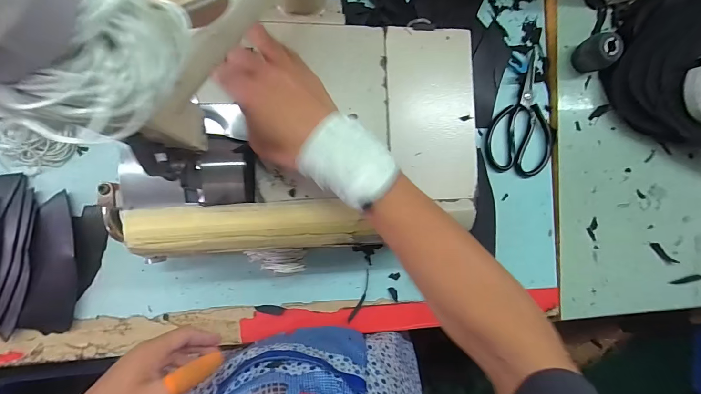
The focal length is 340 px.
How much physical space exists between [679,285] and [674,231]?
0.09m

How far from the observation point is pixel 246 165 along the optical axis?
315 millimetres

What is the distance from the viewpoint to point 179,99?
0.20m

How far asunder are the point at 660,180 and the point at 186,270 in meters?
0.72

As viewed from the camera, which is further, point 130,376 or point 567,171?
point 567,171

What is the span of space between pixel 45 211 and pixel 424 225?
1.509 feet

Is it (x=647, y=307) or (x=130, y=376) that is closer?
(x=130, y=376)

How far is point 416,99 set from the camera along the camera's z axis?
13.45 inches

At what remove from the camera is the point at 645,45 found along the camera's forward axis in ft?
1.55

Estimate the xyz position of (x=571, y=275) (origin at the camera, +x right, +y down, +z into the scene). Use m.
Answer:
(0.339, 0.121, 0.516)

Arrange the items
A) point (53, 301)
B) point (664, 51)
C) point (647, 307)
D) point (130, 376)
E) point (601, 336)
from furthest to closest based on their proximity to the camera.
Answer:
point (601, 336)
point (647, 307)
point (664, 51)
point (53, 301)
point (130, 376)

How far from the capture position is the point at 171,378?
29.0 cm

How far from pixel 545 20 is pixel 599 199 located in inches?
11.37

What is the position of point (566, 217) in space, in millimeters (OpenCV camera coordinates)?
(326, 31, 505)

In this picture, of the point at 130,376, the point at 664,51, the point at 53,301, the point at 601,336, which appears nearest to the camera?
the point at 130,376

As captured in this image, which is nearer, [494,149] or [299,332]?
[299,332]

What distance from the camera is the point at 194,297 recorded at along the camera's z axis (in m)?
0.45

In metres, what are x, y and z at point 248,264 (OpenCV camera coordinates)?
(-0.137, 0.091, 0.451)

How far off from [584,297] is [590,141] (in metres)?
0.24

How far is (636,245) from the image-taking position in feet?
1.75

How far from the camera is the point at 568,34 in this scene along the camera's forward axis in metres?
0.51

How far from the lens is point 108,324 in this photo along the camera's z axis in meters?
0.43

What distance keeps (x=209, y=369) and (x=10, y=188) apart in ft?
1.14
